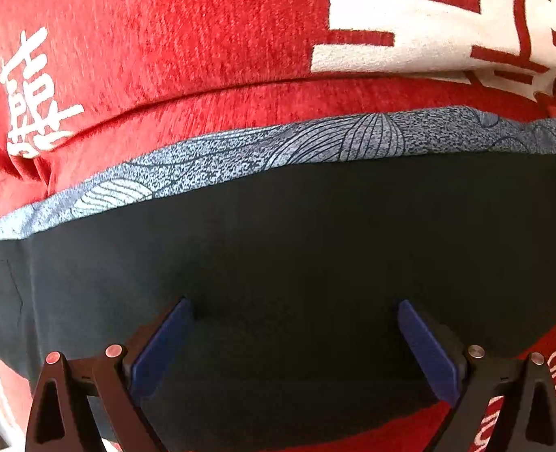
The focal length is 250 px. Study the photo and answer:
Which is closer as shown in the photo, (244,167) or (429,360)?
(429,360)

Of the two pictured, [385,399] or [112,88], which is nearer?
[385,399]

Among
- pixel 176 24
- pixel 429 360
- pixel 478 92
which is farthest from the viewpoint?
pixel 478 92

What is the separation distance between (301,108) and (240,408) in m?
0.185

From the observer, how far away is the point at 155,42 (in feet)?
0.370

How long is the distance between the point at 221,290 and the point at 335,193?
73 mm

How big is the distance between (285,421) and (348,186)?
0.121m

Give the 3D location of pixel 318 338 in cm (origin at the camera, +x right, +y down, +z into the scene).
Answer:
(1.8, 5.1, 10.5)

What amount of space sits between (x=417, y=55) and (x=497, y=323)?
0.179 meters

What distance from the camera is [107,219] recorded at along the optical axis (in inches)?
5.49

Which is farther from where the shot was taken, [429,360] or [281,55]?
[281,55]

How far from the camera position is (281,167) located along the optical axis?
0.418 ft

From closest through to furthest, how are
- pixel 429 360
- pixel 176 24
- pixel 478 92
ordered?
pixel 429 360
pixel 176 24
pixel 478 92

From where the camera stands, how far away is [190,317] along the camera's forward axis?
0.110 metres

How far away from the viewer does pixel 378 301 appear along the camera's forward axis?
0.105m

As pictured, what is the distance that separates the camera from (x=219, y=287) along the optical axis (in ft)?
0.384

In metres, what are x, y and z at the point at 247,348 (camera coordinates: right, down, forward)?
(-0.015, 0.058, 0.109)

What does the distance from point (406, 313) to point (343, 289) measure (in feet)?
0.102

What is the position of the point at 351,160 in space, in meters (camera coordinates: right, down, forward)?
(0.038, -0.034, 0.123)

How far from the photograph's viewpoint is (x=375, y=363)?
0.098 meters

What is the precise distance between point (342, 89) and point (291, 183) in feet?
0.311

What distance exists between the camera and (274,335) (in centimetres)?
10.8

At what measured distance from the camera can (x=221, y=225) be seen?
125 mm
